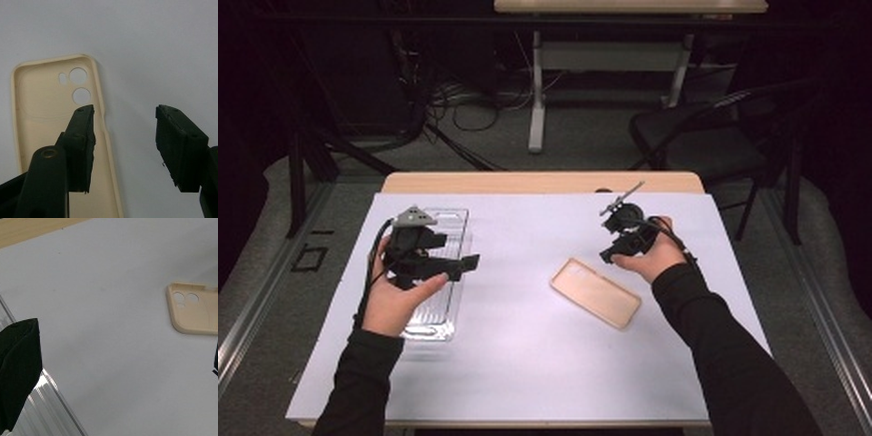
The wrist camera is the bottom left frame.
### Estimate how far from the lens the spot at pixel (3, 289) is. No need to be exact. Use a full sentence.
The estimated depth of the spot at pixel (3, 289) from the camera is 30 centimetres.

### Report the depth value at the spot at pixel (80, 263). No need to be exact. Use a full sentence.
The camera is separated from the spot at pixel (80, 263) by 34 centimetres.

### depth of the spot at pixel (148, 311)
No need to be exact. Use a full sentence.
The distance from the camera to the spot at pixel (148, 311) is 30 centimetres.

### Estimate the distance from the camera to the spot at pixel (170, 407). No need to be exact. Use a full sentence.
Looking through the camera, the spot at pixel (170, 407) is about 24 centimetres away.

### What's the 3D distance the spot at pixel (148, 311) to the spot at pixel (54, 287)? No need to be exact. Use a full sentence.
The spot at pixel (148, 311) and the spot at pixel (54, 287) sit about 13 centimetres from each other.

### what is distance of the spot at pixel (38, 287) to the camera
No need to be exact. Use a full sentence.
Relative to the camera, the spot at pixel (38, 287) sits at a depth of 30 centimetres.

